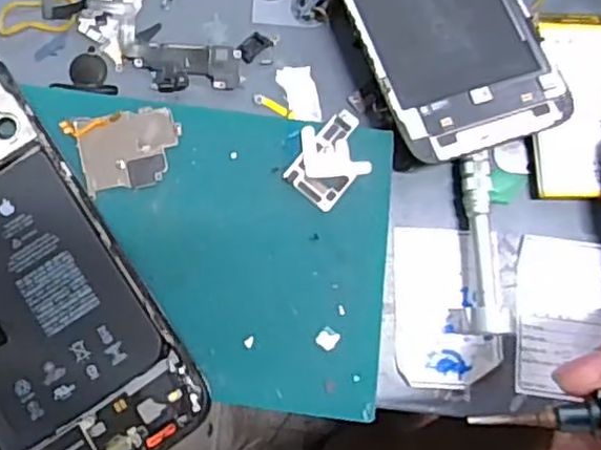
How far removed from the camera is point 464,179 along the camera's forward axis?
0.290 metres

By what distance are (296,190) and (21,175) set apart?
103 mm

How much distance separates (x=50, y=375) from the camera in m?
0.245

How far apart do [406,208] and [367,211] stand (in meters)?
0.026

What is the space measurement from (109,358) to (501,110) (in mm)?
177

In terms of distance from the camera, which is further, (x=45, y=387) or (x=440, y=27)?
(x=440, y=27)

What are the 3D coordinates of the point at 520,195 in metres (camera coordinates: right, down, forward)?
(0.087, -0.013, 0.301)

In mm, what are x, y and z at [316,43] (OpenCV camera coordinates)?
(7, -77, 295)

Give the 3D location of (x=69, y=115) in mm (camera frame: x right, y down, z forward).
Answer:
(-89, -42, 260)

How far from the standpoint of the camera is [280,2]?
29.5cm

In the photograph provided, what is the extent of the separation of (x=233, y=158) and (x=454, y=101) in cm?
8.9

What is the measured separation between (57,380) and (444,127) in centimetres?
17.2

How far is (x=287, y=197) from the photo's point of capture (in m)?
0.269

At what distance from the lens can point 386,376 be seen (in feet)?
0.933

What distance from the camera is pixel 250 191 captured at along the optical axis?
26.7 cm

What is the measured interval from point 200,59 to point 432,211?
0.113m

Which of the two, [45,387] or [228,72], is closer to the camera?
[45,387]

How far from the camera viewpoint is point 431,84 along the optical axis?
28.0 centimetres

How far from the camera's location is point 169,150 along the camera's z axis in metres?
0.264

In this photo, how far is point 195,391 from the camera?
0.835 ft
